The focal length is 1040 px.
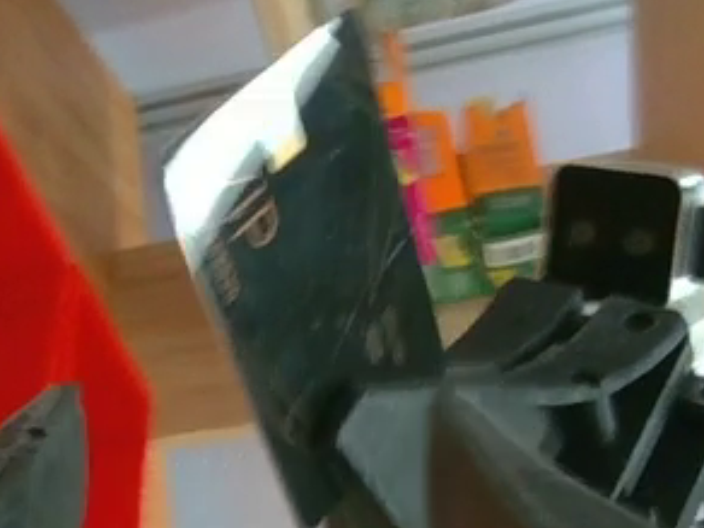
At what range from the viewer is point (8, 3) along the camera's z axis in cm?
71.3

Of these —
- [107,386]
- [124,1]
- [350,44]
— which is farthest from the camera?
[124,1]

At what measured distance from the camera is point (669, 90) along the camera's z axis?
63.2 centimetres

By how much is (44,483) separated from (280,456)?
0.072 meters

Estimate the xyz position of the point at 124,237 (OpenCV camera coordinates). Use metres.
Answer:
(-0.195, -0.022, 0.872)

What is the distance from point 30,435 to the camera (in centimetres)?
11.7

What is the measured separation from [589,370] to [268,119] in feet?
0.391

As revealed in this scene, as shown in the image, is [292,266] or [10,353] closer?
[292,266]

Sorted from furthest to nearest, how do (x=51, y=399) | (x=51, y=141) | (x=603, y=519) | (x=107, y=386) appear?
(x=51, y=141), (x=107, y=386), (x=51, y=399), (x=603, y=519)

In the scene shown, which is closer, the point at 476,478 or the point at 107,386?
the point at 476,478

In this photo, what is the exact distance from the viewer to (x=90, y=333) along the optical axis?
1.810 feet

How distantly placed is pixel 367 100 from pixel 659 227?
0.486ft

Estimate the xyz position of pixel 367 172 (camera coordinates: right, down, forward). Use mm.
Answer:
(2, -16, 188)

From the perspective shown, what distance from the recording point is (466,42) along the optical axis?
988 mm

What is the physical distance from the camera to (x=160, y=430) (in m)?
0.707

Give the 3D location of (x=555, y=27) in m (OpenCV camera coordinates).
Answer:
(0.185, -0.218, 0.989)

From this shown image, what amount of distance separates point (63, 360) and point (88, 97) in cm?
40.9

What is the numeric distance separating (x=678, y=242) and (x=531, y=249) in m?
0.384

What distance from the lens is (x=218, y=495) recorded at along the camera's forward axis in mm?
899

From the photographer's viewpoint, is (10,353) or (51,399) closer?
(51,399)

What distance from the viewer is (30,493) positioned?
11.0 centimetres

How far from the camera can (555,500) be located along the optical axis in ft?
0.337

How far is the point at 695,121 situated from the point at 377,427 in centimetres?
45.6
